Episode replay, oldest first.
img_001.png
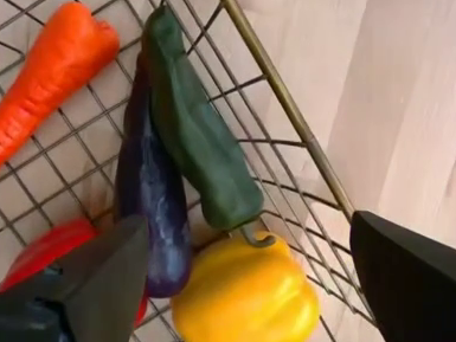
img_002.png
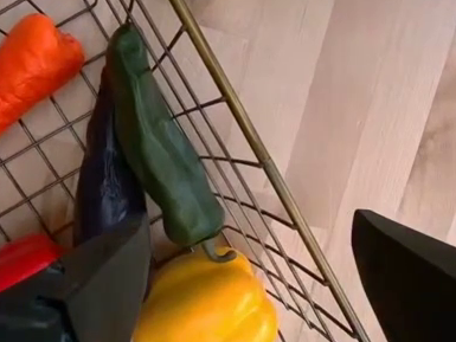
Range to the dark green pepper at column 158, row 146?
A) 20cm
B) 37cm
A) 20cm
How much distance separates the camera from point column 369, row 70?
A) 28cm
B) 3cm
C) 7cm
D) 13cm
A) 28cm
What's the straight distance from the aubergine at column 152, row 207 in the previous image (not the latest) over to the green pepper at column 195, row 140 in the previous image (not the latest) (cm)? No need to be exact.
4cm
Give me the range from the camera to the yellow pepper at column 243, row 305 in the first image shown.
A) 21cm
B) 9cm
A) 21cm
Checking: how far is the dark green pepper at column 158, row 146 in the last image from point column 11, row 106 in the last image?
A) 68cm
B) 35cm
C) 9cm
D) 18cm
C) 9cm
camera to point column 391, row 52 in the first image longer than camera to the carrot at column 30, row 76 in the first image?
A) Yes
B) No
A) Yes
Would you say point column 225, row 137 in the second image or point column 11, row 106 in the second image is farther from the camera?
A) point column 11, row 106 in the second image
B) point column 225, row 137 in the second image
B) point column 225, row 137 in the second image
